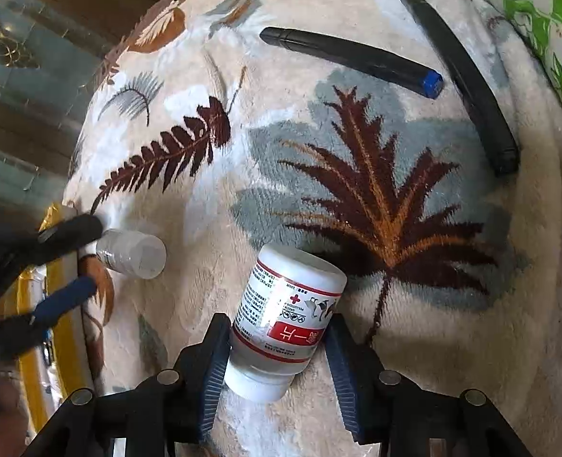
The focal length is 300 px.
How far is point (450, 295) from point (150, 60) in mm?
421

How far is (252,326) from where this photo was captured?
0.330 ft

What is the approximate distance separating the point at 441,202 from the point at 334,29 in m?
0.136

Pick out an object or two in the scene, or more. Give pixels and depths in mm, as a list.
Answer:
- red label (288, 322): 96 mm

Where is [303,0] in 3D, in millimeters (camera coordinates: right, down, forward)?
(18, -179, 181)

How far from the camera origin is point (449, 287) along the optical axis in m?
0.095

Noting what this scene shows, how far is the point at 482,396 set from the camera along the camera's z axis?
0.058m

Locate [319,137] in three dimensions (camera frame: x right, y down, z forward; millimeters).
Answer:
(20, -47, 148)

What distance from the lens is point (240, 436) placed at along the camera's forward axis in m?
0.121

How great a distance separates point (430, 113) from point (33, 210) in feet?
6.802

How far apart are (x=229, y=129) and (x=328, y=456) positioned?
7.54 inches

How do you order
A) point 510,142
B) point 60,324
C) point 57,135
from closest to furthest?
point 510,142 → point 60,324 → point 57,135

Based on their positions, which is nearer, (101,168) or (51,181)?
(101,168)

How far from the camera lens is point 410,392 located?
0.213 ft

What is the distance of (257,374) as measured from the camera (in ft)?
0.331

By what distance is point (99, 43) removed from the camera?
774 mm

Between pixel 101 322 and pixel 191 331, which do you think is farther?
pixel 101 322

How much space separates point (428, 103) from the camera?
119 millimetres
